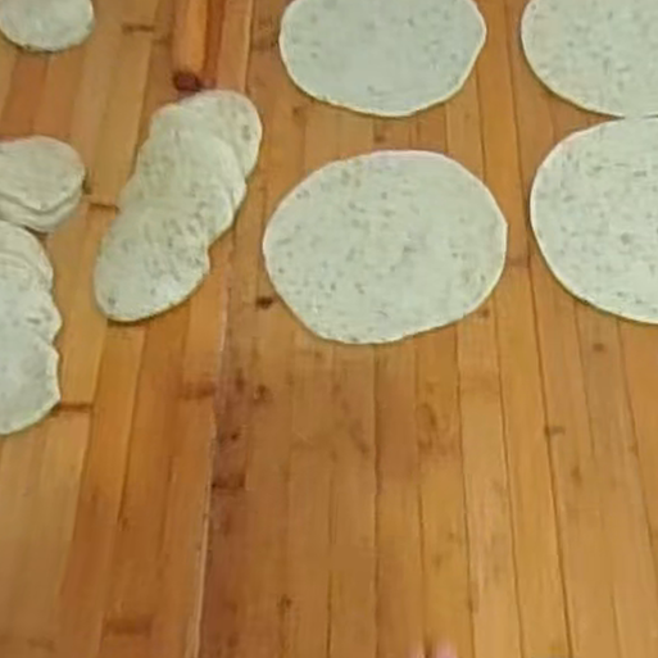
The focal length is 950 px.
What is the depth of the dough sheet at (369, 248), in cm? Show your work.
Edges: (261, 248), (507, 248)
Real size ≈ 14.1 cm
Apparent size = 507 - 261 = 246 px
Depth = focal length · real size / apparent size = 950 · 14.1 / 246 = 54.5 cm
